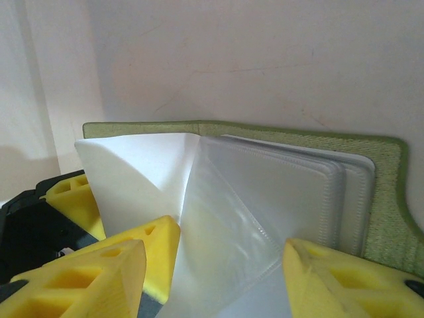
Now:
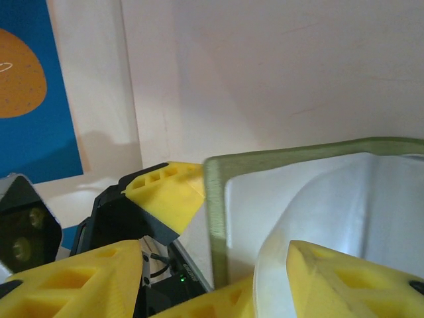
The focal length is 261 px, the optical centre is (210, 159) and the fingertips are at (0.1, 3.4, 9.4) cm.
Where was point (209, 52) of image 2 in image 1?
[96, 55]
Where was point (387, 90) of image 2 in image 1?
[205, 81]
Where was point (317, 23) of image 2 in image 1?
[160, 25]
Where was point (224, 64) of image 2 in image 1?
[107, 66]
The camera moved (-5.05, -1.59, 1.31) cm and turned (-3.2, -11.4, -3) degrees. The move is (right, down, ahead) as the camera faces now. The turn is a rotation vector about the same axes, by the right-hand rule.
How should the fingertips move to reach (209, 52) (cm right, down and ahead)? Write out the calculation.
Same point in image 1: (96, 55)
Lens distortion: small
With the camera's turn undone = (96, 55) rotated by (3.2, 11.4, 3) degrees = (157, 40)
Disparity in x = 157 - 209 = -52 px
Pixels from centre = 157 - 210 = -53 px
Depth = (focal length · move right - pixels from centre · move ahead) / disparity = (261 · (-5.05) - (-53) · 1.31) / (-52) = (-1318.05 - (-69.43)) / (-52) = -1248.62 / (-52) = 24.0 cm
Right of the camera = (x - centre x) · depth / focal length = (209 - 210) · 24.0 / 261 = -0.1 cm
Down from the camera = (y - centre y) · depth / focal length = (52 - 159) · 24.0 / 261 = -9.8 cm
Offset = (right, down, depth) - fingertips = (-0.1, -9.8, 24.0) - (0.1, 3.4, 9.4) = (-0.2, -13.2, 14.6) cm
Between the fingers? no
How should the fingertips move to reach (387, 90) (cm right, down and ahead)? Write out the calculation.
Same point in image 1: (205, 81)
Lens distortion: small
With the camera's turn undone = (205, 81) rotated by (3.2, 11.4, 3) degrees = (263, 64)
Disparity in x = 263 - 387 = -124 px
Pixels from centre = 263 - 210 = 53 px
Depth = (focal length · move right - pixels from centre · move ahead) / disparity = (261 · (-5.05) - 53 · 1.31) / (-124) = (-1318.05 - 69.43) / (-124) = -1387.48 / (-124) = 11.2 cm
Right of the camera = (x - centre x) · depth / focal length = (387 - 210) · 11.2 / 261 = 7.6 cm
Down from the camera = (y - centre y) · depth / focal length = (90 - 159) · 11.2 / 261 = -3.0 cm
Offset = (right, down, depth) - fingertips = (7.6, -3.0, 11.2) - (0.1, 3.4, 9.4) = (7.5, -6.4, 1.8) cm
Between the fingers? no
